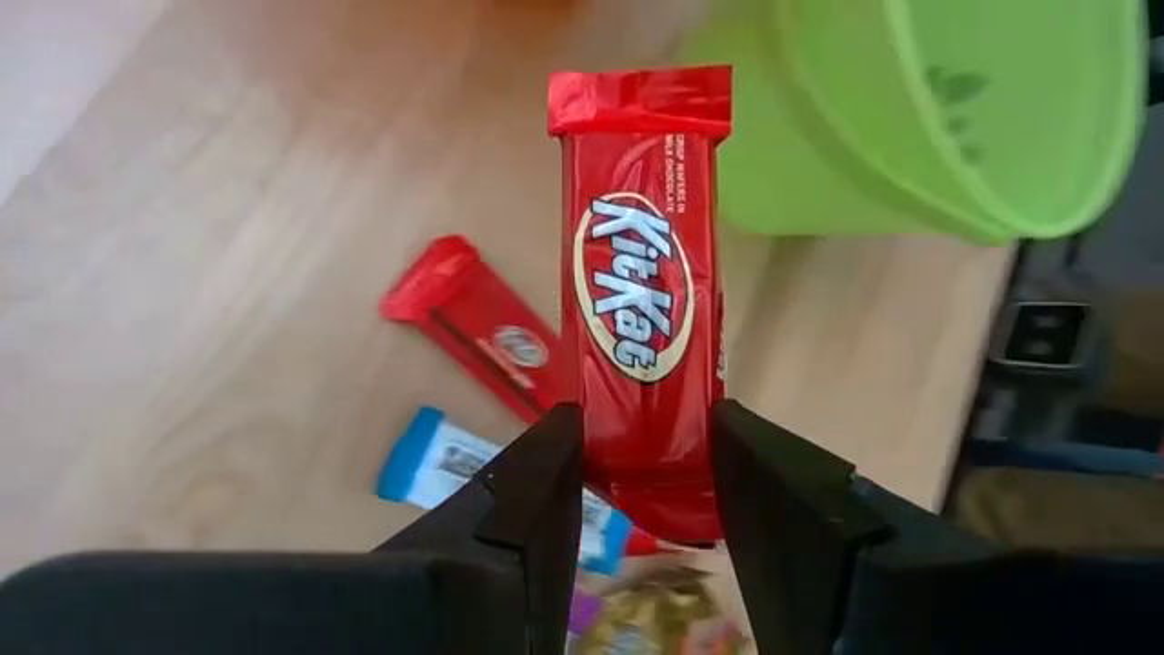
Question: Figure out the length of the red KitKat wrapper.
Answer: Around 8.0 cm, longest side.

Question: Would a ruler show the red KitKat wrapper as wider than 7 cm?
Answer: nope

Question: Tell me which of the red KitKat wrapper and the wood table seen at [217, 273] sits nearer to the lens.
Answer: The red KitKat wrapper, it seems.

